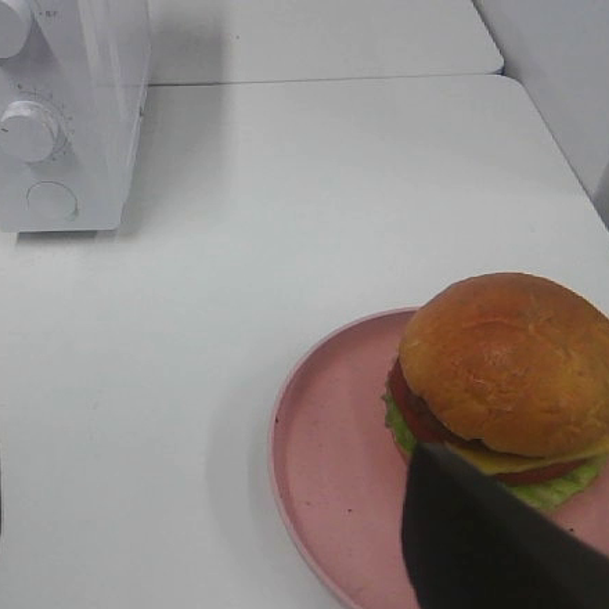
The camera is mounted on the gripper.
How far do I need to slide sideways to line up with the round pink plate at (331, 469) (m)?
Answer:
0.07 meters to the right
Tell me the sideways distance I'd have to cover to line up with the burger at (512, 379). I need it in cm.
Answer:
14 centimeters to the right
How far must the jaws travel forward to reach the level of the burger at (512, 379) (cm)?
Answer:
18 centimeters
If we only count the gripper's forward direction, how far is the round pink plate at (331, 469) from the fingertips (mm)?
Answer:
222 millimeters
